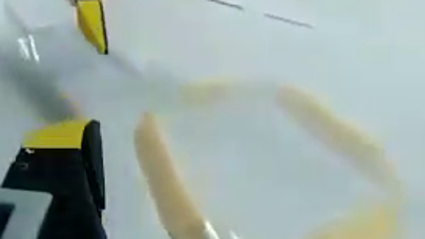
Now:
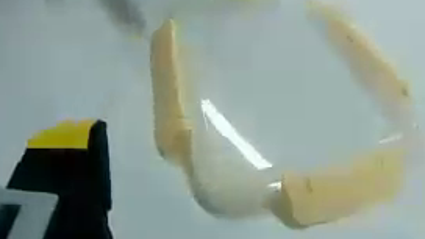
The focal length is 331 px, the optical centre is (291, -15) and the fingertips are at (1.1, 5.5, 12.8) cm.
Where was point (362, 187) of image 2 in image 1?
[368, 237]
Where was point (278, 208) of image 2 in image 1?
out of view
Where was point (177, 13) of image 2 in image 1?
[152, 109]
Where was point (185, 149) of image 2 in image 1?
[200, 237]
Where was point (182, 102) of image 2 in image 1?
[184, 194]
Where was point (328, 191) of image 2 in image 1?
out of view
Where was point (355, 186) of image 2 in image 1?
[363, 237]
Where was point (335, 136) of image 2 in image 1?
[328, 203]
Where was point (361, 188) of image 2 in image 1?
[368, 238]
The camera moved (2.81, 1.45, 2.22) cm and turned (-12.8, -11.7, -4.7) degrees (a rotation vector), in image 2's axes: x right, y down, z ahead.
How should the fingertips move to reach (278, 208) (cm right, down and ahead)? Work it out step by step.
Same point in image 1: out of view, so can't triangulate
Depth by eye ≈ 13.6 cm
Right of the camera ≈ -0.6 cm
Down from the camera ≈ 11.0 cm
Offset = (right, down, depth) - fingertips = (-0.6, 11.0, 13.6) - (1.1, 5.5, 12.8) = (-1.7, 5.5, 0.8) cm
Between the fingers? no
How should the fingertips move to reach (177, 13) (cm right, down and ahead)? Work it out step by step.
Same point in image 1: (152, 109)
Lens distortion: too large to triangulate
Depth by eye ≈ 29.8 cm
Right of the camera ≈ -10.8 cm
Down from the camera ≈ 2.6 cm
Offset = (right, down, depth) - fingertips = (-10.8, 2.6, 29.8) - (1.1, 5.5, 12.8) = (-11.9, -2.9, 17.0) cm
Between the fingers? no
